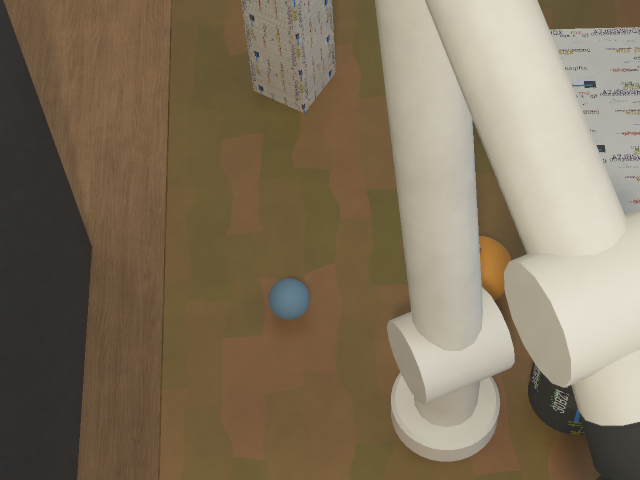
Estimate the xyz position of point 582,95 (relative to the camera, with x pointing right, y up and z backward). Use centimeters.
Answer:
(30.3, 16.7, -146.1)

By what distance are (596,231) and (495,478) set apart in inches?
21.15

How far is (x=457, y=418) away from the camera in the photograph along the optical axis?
1.19 meters

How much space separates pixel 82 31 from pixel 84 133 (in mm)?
285

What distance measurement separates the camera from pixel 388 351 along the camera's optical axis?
50.78 inches

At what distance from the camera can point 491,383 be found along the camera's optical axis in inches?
48.27

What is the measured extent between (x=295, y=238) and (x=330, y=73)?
8.94 inches

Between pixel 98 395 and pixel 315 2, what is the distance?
1129 mm

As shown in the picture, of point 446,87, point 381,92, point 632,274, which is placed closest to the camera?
point 632,274

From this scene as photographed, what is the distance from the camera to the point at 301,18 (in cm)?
134.5

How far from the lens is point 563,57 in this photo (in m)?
1.49

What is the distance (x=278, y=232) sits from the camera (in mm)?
1376

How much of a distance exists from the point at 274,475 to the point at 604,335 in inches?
22.60

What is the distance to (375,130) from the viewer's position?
144.7 cm

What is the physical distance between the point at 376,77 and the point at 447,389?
0.51 metres

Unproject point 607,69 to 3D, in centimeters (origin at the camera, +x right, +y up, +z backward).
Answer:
(33.6, 20.0, -148.1)

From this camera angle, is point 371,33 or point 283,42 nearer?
point 283,42

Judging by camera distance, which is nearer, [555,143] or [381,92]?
[555,143]

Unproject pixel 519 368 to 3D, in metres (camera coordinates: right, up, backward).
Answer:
(0.201, -0.129, -1.273)

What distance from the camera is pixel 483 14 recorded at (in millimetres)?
732

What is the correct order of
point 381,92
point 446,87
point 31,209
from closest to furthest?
point 446,87
point 381,92
point 31,209

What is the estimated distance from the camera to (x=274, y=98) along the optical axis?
1475 mm

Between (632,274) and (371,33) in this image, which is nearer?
(632,274)
